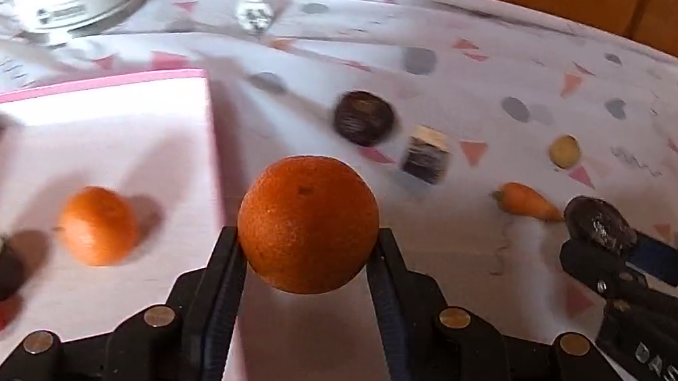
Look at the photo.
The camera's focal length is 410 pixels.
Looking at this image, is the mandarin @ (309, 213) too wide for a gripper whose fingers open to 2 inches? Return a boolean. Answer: False
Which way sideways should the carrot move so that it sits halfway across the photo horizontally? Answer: Left.
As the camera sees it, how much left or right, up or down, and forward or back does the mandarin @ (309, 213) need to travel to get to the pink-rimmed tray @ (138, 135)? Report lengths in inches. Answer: Left 4.5 inches, then up 0.7 inches, then forward 6.4 inches.
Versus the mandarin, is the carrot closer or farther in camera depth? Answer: Farther.
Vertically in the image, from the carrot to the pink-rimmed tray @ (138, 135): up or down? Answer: Up.
